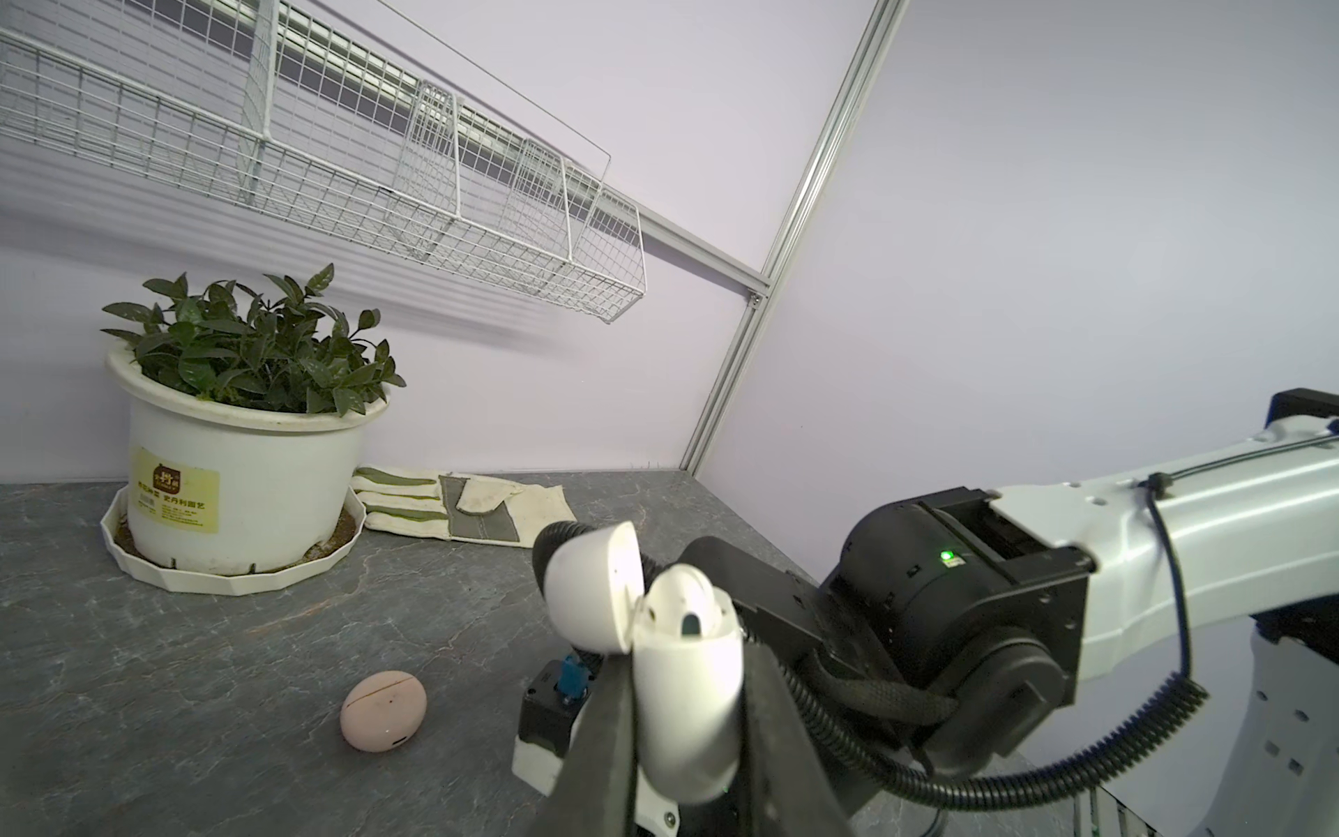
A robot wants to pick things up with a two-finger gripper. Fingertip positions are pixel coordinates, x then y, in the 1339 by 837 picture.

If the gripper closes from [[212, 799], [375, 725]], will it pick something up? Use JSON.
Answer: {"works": false, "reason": "finger_hits_object"}

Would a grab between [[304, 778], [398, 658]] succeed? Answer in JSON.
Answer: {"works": true}

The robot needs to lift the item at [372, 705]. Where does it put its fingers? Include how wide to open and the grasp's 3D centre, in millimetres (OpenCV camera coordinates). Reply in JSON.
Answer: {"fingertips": [[321, 717], [438, 722]], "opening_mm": 70, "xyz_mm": [-200, 194, 316]}

